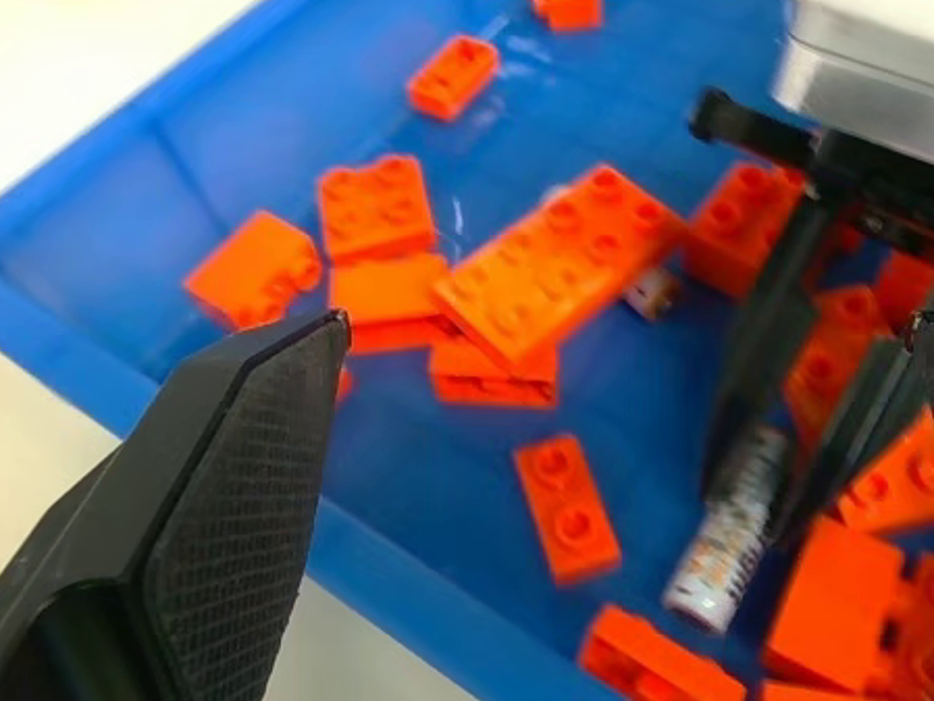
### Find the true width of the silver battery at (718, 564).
13 millimeters

